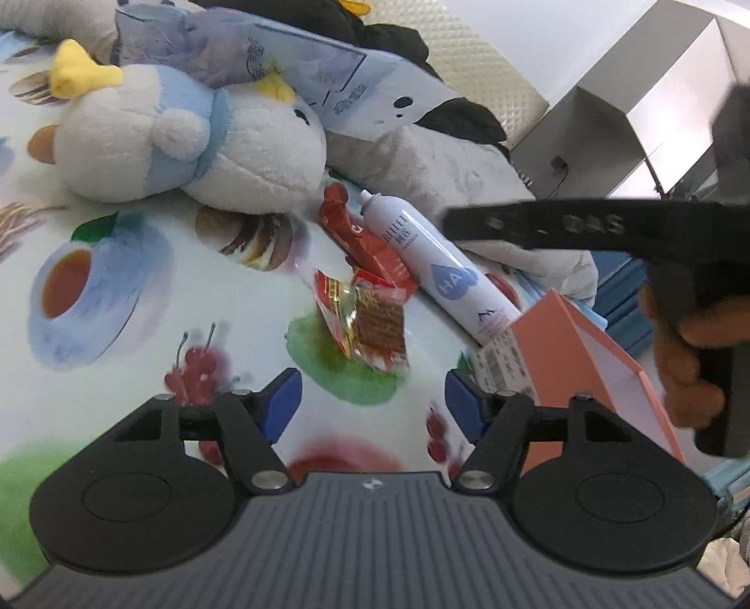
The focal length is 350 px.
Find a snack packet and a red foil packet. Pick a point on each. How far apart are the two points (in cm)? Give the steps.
Snack packet: pixel (363, 318), depth: about 27.8 cm
Red foil packet: pixel (371, 252), depth: about 33.8 cm
Gap across the image: about 5.9 cm
Depth gap = 33.8 - 27.8 = 6.0 cm
Straight-line distance = sqrt(gap across the image^2 + depth gap^2) = sqrt(5.9^2 + 6.0^2) = 8.4 cm
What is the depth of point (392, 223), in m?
0.360
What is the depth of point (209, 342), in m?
0.192
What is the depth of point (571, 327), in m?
0.269
